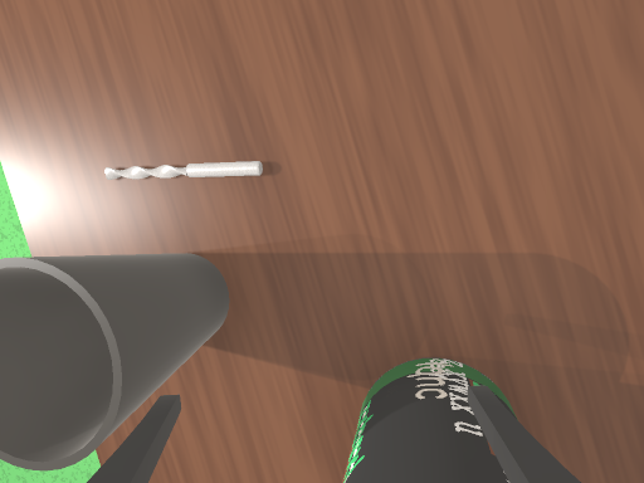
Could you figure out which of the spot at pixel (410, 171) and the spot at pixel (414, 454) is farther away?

The spot at pixel (410, 171)

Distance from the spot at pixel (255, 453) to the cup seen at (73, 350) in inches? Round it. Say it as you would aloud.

Four inches

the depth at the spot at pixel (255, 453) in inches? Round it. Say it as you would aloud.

Nine inches

